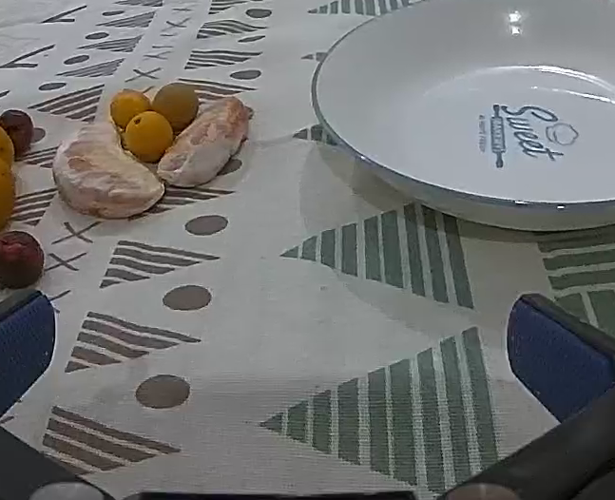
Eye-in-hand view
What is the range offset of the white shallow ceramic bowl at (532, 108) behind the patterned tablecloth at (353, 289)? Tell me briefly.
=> The white shallow ceramic bowl at (532, 108) sits 7.4 cm further back.
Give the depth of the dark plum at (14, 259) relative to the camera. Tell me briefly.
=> 28.5 cm.
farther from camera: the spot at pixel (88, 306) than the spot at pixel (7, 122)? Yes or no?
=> No
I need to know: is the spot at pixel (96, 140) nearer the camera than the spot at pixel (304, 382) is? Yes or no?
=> No
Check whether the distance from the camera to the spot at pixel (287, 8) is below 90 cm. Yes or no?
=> Yes
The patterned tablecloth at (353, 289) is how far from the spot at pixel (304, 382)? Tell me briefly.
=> It's about 4.8 cm.
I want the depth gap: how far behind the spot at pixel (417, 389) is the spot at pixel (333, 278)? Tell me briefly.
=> Roughly 4.8 cm.
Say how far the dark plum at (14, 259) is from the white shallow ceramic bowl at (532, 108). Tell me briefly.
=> About 25.9 cm apart.
